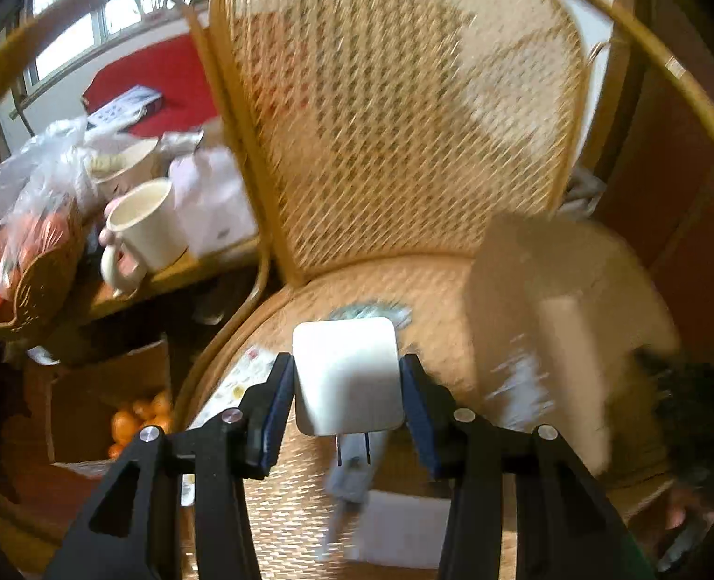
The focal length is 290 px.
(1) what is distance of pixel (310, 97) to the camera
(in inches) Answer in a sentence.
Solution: Relative to the camera, pixel (310, 97) sits at a depth of 7.9 inches.
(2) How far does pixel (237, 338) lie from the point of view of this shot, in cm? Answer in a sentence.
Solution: In this image, the depth of pixel (237, 338) is roughly 26.4 centimetres.
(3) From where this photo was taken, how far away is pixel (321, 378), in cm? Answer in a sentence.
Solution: Along the camera's viewing axis, pixel (321, 378) is 11.3 centimetres out.
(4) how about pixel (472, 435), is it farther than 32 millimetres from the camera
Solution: yes
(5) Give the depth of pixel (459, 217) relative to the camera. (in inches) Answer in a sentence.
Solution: The range from the camera to pixel (459, 217) is 12.0 inches.
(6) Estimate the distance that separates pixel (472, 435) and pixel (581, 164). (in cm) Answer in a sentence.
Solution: Going straight from pixel (472, 435) to pixel (581, 164) covers 100.3 centimetres.
